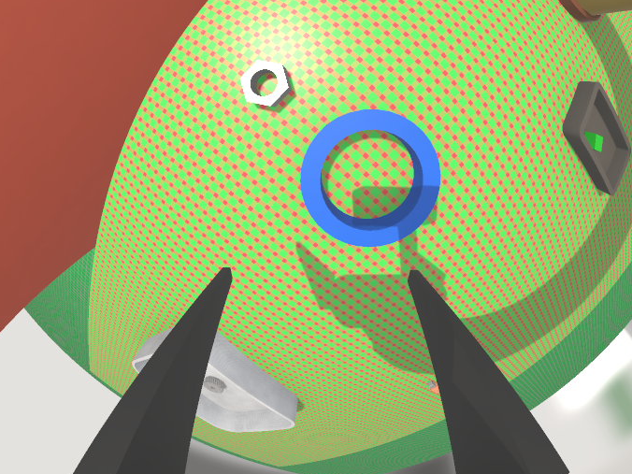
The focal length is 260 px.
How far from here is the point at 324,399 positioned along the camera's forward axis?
1.169 feet

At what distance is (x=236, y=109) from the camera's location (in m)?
0.179

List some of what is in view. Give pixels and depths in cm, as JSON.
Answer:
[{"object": "block", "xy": [592, 142], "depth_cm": 14.0}, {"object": "gear", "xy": [214, 384], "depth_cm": 33.4}, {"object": "tray", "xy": [234, 401], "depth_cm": 38.1}, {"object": "plug", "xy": [434, 387], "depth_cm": 32.2}, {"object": "nut", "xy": [257, 74], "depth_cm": 15.7}]

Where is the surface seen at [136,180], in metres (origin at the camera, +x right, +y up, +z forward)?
(-0.182, 0.056, 0.209)

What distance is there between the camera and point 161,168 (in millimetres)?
203

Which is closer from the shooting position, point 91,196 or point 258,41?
point 258,41

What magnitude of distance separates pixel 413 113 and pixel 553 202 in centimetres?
19.3

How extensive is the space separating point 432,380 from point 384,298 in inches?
8.08

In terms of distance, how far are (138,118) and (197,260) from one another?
156 mm

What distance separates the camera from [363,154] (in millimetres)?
191

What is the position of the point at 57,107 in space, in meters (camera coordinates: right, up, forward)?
(-0.496, 0.242, 0.260)

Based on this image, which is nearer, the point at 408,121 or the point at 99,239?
the point at 408,121

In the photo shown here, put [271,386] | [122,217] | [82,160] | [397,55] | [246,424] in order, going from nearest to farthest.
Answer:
[397,55], [122,217], [271,386], [246,424], [82,160]

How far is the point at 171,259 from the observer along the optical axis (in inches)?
9.78

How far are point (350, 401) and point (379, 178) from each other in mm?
355

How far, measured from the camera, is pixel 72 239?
567mm

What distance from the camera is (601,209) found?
0.603 feet

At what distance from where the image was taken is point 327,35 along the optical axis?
14.9 cm
